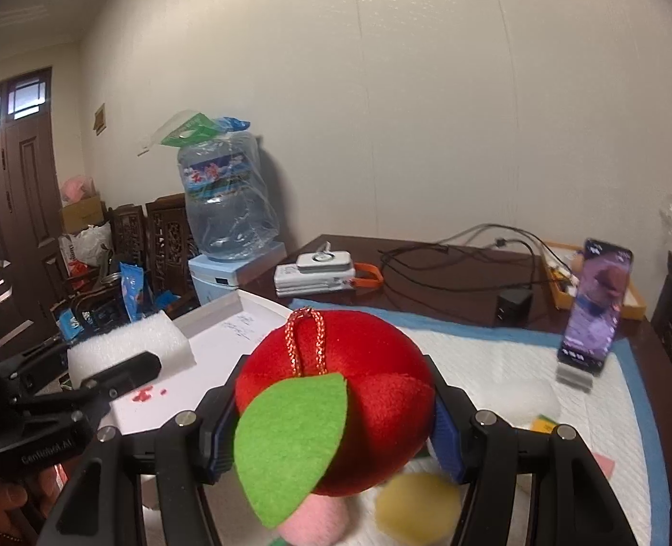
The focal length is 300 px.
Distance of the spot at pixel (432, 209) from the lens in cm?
75.1 centimeters
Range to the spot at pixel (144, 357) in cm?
14.2 centimeters
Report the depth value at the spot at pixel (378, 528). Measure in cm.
16.7 centimeters
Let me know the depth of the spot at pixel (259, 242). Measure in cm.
85.7 centimeters
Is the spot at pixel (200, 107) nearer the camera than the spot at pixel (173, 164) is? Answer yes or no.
yes
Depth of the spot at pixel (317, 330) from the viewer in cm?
9.9 centimeters
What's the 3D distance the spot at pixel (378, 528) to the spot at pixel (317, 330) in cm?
19.9 centimeters
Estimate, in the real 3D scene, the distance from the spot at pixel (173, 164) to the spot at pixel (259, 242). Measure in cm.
77.6 centimeters
